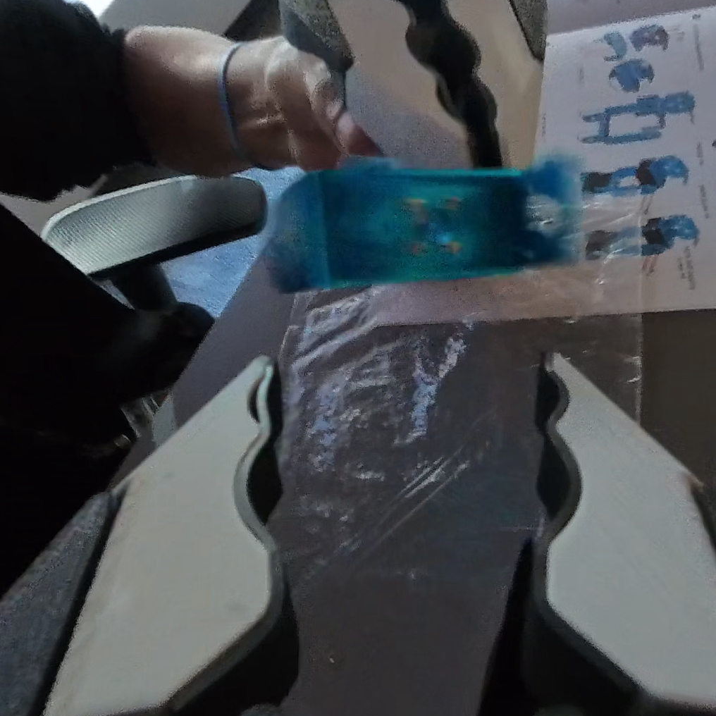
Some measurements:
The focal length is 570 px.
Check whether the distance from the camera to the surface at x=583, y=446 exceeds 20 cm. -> Nope.
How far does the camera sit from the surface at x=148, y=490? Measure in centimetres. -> 9.3 cm, roughly.
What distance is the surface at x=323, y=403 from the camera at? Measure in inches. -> Maybe 11.1 in.
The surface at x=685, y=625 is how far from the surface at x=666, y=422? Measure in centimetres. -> roughly 18.6 cm
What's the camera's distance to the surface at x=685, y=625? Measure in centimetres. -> Roughly 6.2 cm from the viewpoint.
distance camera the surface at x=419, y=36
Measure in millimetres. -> It's 222 mm away.
